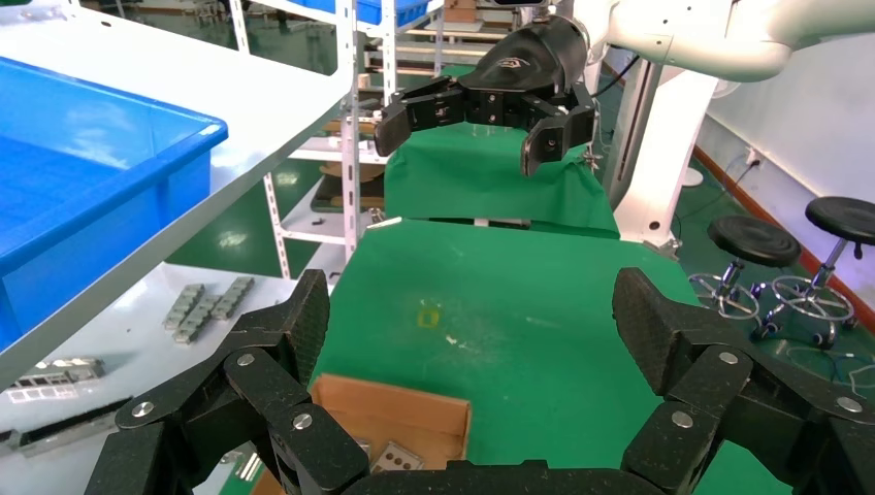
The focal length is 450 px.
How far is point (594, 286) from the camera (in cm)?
78.0
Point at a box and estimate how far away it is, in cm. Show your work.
Location: (384, 413)
Edges: (383, 448), (394, 386)
Apparent span = sqrt((394 - 383)^2 + (448 - 386)^2) = 63 px
Real span: about 7.1 cm
Distance from the camera = focal length * real span / apparent span = 450 * 7.1 / 63 = 50.7 cm
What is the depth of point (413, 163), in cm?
142.9
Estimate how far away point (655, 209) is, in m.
1.98
